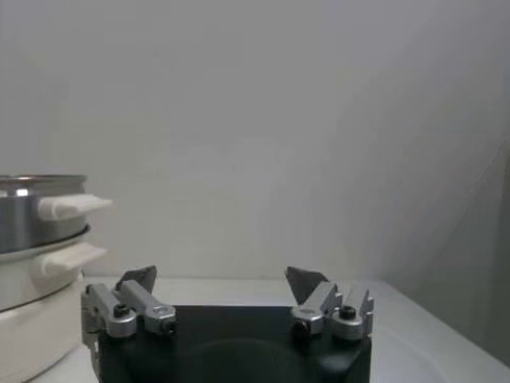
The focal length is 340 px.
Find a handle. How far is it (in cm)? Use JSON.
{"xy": [62, 207], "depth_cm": 34.9}
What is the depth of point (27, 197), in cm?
34.0
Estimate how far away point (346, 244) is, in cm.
68.4
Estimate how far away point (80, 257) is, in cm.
37.5
